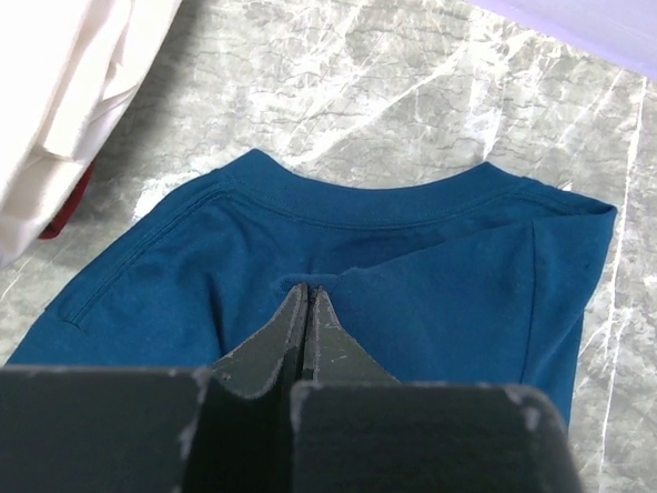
[request] collar visible? (yes/no)
[reply] yes
[request] Relative to the camera, is the point at <615, 12> nearer than the point at <654, 232>? (yes/no)
[reply] yes
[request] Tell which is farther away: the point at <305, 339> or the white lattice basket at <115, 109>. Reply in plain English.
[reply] The camera can't see the white lattice basket from here.
